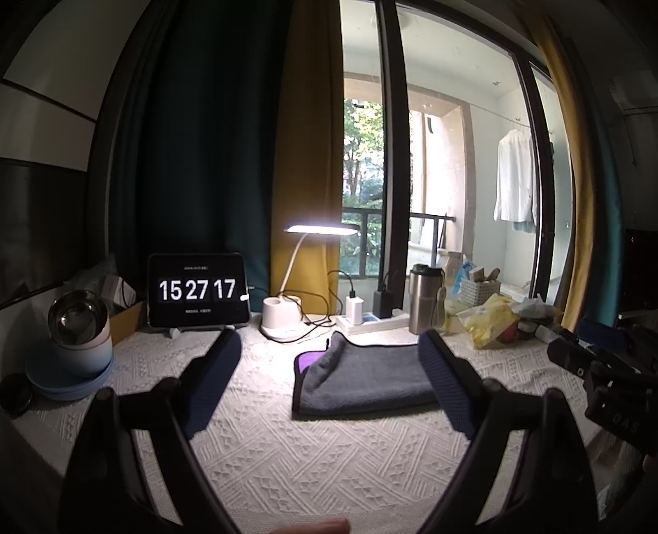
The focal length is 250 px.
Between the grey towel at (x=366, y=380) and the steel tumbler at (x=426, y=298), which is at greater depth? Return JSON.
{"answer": "steel tumbler"}
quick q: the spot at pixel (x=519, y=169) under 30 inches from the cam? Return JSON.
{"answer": false}
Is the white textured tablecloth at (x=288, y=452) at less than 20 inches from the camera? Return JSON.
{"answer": true}
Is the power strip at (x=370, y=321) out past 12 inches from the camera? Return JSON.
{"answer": true}
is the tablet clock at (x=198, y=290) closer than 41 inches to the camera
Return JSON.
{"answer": true}
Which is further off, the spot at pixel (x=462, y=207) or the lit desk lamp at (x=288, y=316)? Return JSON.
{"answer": "spot at pixel (x=462, y=207)"}
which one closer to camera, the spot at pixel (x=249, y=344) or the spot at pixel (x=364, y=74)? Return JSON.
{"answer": "spot at pixel (x=249, y=344)"}
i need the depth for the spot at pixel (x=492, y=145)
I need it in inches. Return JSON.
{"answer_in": 78.5}
